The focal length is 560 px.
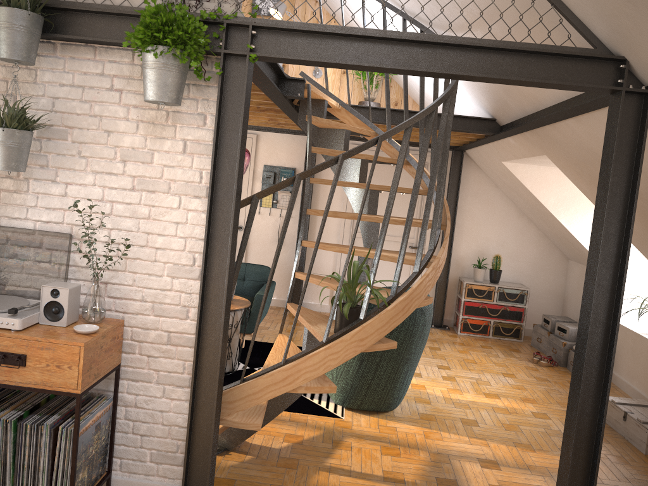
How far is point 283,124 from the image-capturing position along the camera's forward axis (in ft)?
21.8

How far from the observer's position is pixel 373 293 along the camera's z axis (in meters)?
3.27

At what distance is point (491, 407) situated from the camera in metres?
4.81

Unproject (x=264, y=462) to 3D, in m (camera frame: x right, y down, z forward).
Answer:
(-0.37, 1.52, 3.49)

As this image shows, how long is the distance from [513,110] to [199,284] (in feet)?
9.64

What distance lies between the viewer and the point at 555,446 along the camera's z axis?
417cm

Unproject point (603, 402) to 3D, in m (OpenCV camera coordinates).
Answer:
(1.36, 0.90, 2.74)

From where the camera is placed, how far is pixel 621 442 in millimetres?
4382

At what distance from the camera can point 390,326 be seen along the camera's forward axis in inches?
127

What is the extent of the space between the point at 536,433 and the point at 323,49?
3410 mm

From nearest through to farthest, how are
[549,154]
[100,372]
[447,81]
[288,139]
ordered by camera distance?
[100,372], [447,81], [549,154], [288,139]

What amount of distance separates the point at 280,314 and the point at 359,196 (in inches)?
132

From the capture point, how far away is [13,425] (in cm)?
254

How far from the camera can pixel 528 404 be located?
4991 millimetres

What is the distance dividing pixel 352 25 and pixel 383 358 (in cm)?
426

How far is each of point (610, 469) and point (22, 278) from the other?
13.0 feet

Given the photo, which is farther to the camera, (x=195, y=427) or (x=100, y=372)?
(x=195, y=427)

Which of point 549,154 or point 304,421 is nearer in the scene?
point 304,421

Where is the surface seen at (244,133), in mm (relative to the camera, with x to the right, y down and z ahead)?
(-397, -429, 2801)

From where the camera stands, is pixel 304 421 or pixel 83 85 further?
pixel 304 421

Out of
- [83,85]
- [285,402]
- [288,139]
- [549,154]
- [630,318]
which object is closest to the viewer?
[83,85]

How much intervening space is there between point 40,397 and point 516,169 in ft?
16.7

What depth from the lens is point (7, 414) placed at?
259 cm
